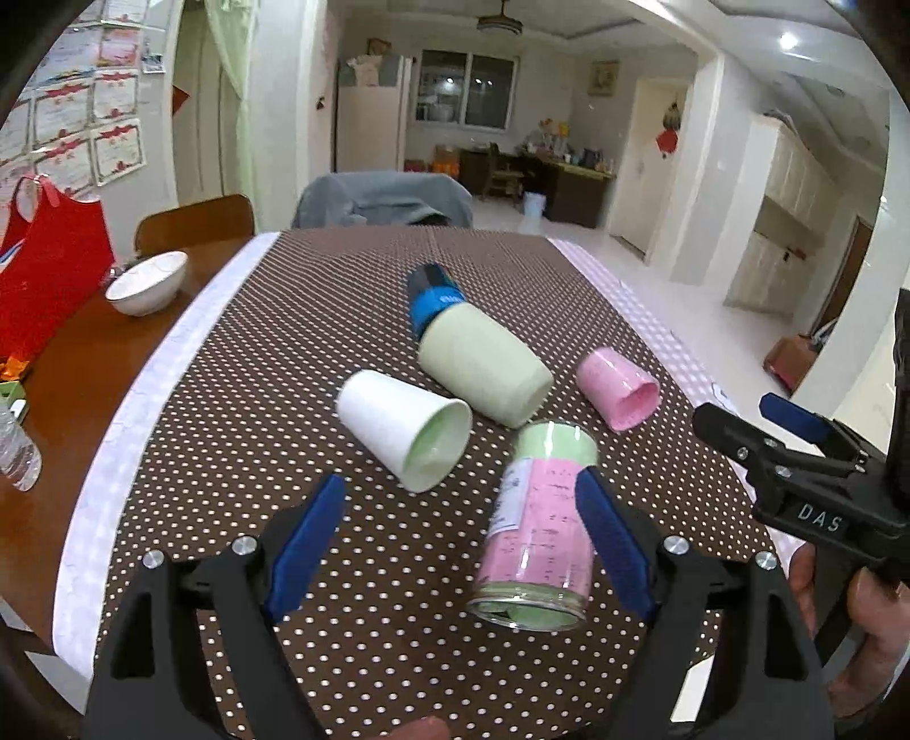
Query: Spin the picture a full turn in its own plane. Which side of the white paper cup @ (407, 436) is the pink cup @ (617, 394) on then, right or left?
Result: right
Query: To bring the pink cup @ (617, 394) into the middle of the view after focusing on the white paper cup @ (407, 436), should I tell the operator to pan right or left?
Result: right
